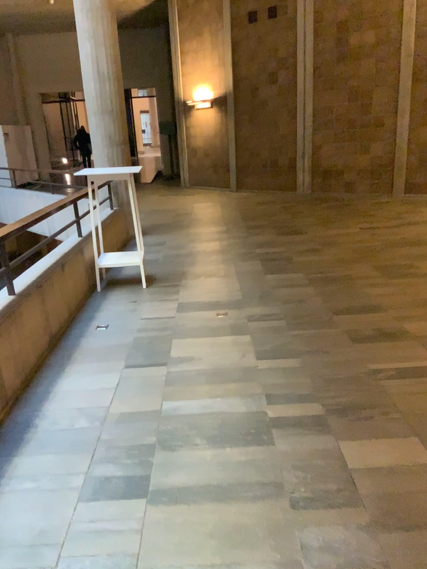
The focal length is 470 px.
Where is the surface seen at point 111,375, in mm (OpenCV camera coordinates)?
(-666, 640, 3119)

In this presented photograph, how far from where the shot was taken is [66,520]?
1.96 metres

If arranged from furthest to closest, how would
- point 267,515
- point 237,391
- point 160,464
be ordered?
point 237,391 → point 160,464 → point 267,515

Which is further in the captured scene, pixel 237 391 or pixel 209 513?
pixel 237 391

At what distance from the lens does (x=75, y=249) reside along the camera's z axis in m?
4.33

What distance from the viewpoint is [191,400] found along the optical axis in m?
2.80

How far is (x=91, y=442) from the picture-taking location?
8.02 ft

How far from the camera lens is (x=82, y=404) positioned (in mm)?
2789

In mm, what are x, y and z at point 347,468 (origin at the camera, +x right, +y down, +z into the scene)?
(612, 869, 2162)

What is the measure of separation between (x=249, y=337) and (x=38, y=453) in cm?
171

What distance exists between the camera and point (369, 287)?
14.7 feet

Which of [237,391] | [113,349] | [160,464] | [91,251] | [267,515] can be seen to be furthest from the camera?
[91,251]

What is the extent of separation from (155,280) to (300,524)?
3.39m

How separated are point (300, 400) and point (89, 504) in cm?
127

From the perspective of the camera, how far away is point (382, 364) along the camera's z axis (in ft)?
10.1

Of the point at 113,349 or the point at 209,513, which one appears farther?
the point at 113,349

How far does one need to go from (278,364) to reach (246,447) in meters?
0.88

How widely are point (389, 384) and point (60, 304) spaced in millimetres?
2557

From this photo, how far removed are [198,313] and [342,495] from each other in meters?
2.27

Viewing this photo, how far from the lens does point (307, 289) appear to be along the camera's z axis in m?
4.52

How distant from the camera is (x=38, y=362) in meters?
3.29

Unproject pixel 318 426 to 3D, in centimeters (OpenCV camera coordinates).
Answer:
(55, 78, 248)
